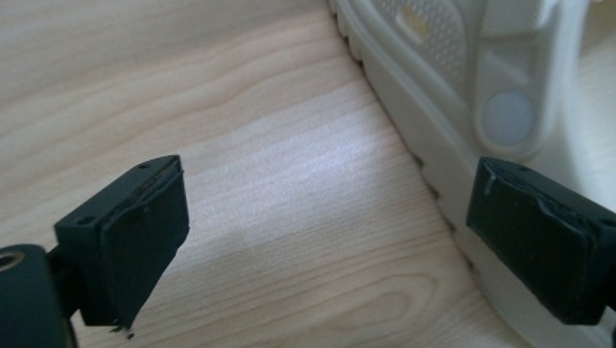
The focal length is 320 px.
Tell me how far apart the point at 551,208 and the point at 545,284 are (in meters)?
0.017

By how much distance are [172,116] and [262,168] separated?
0.051m

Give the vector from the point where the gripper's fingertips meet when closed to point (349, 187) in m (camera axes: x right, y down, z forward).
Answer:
(0.009, 0.004, 0.032)

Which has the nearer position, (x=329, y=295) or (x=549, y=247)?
(x=549, y=247)

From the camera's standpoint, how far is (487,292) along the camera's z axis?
0.131 metres

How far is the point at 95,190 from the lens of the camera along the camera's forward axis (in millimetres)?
136

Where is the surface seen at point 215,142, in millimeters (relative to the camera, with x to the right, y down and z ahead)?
(-43, -15, 146)

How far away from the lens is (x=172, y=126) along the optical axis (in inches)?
5.81

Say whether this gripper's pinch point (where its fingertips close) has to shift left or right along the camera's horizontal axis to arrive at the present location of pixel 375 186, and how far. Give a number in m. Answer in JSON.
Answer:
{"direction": "right", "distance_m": 0.021}

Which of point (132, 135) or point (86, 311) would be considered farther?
point (132, 135)

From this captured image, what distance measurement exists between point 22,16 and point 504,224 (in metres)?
0.235

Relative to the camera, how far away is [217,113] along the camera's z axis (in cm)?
15.1

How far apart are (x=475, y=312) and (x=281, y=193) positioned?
0.313 ft

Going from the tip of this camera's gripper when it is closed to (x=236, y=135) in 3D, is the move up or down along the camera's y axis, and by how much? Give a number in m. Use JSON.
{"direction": "up", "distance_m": 0.020}

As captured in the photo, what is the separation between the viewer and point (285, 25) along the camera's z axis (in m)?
0.169

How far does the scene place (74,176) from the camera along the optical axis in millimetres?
138

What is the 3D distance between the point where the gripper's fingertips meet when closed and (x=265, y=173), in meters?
0.043

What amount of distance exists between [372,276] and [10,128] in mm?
176

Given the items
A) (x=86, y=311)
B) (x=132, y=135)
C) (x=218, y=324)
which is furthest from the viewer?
(x=132, y=135)

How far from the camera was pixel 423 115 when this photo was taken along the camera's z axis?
0.134m

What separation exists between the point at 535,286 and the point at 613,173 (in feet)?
0.410

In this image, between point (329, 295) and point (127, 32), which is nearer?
point (329, 295)

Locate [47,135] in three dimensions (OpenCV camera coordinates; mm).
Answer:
(-120, -18, 143)

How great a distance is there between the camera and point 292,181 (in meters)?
0.143

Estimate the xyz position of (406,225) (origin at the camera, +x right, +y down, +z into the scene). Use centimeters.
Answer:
(4.3, 2.3, 13.9)

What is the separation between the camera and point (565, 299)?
63 millimetres

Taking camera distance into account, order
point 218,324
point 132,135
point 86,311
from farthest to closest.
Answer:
1. point 132,135
2. point 218,324
3. point 86,311
